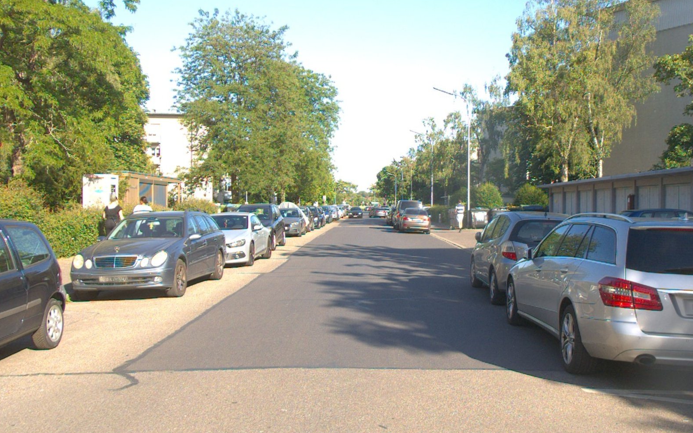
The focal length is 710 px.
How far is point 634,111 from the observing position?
174ft

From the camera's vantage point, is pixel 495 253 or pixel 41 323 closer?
pixel 41 323

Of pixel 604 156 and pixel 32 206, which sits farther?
pixel 604 156

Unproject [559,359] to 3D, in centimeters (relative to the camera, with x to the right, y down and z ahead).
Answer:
(225, 144, 739)

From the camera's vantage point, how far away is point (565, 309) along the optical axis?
7.18m

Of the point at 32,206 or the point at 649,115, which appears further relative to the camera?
the point at 649,115

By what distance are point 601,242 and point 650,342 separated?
1402 millimetres

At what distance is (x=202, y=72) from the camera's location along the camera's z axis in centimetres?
6564

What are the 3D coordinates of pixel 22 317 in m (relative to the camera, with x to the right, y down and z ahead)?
(-3.23, 0.96, 7.23)

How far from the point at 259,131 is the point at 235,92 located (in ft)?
13.6

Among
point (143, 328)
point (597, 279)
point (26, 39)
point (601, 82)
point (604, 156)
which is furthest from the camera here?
point (604, 156)

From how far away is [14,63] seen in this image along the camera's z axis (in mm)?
22539

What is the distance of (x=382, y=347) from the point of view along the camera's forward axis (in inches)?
308

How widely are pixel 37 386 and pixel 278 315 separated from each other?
415 centimetres

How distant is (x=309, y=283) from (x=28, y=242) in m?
7.36

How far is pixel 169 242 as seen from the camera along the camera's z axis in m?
12.8

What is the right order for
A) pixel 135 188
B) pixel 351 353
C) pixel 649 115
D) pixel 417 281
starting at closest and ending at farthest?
pixel 351 353
pixel 417 281
pixel 135 188
pixel 649 115

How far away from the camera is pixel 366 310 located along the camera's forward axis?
10.6m

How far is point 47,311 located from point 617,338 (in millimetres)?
5911

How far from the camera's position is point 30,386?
6.38 meters

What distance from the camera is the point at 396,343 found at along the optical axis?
8.07 meters

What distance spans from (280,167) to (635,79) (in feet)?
113

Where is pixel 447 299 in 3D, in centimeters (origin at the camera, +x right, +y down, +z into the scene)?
(174, 136, 1208)
